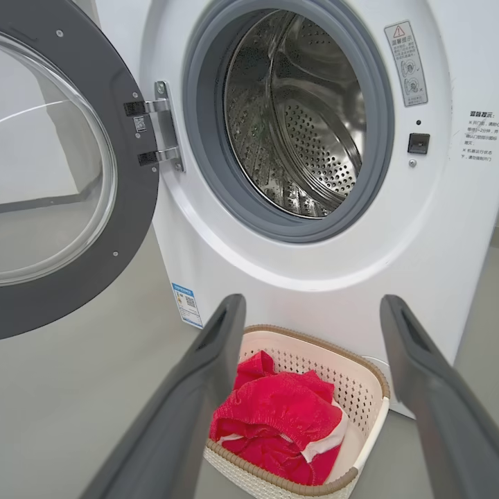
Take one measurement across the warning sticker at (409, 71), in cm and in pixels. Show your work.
Actual span: about 8.4 cm
Edges: (397, 23), (418, 104)
Span in the image = sqrt((418 - 397)^2 + (104 - 23)^2) = 84 px
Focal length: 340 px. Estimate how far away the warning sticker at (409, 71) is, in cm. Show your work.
Distance = focal length * actual span / span in the image = 340 * 8.4 / 84 = 34.0 cm
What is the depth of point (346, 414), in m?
0.590
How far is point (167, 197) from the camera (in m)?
0.638
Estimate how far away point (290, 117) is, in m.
0.876
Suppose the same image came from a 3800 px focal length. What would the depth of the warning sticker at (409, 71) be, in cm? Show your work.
Distance = focal length * actual span / span in the image = 3800 * 8.4 / 84 = 380.0 cm
